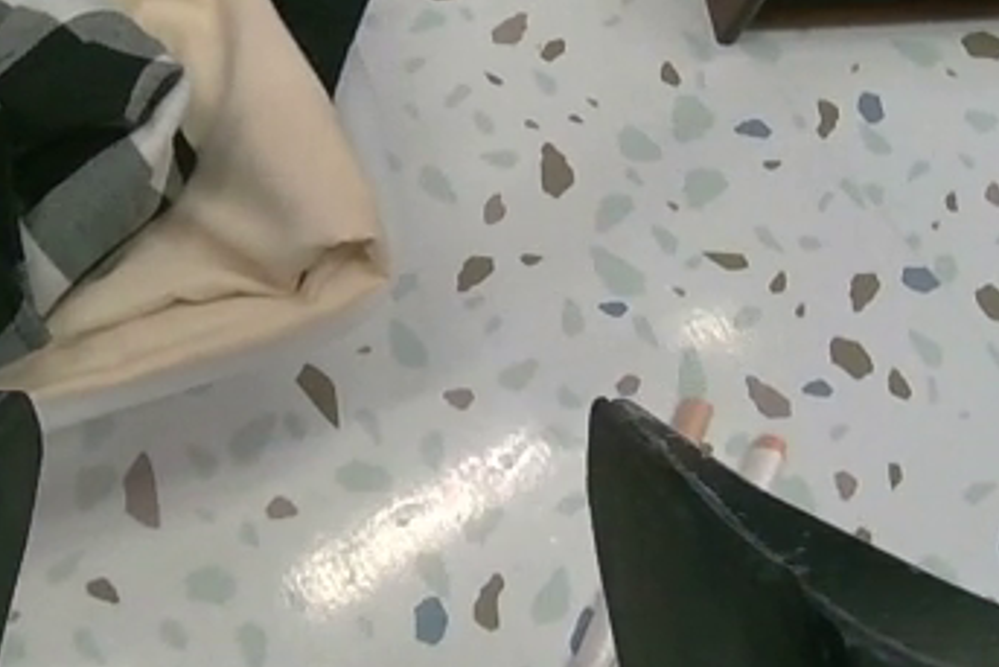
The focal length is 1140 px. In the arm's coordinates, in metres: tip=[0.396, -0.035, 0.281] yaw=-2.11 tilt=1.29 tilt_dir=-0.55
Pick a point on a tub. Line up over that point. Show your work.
Tub: at (251, 348)
Where the gripper would land: (304, 642)
Error right in the picture ≈ -0.017 m
Error up in the picture ≈ 0.065 m
Picture right, in the arm's axes = (cos(yaw), sin(yaw)) = (cos(-2.11), sin(-2.11)) = (-0.513, -0.858)
Picture up, in the arm's axes = (-sin(yaw), cos(yaw)) = (0.858, -0.513)
Move = error right × picture right + error up × picture up = -0.017 × (-0.513, -0.858) + 0.065 × (0.858, -0.513) = (0.064, -0.019) m
Target = tip + move = (0.396, -0.035) + (0.064, -0.019) = (0.460, -0.054) m
Length of the move = √(0.064² + (-0.019)²) = 0.067 m
Lined up before moving (within 0.02 m)? 0.067 ≥ 0.02, so no
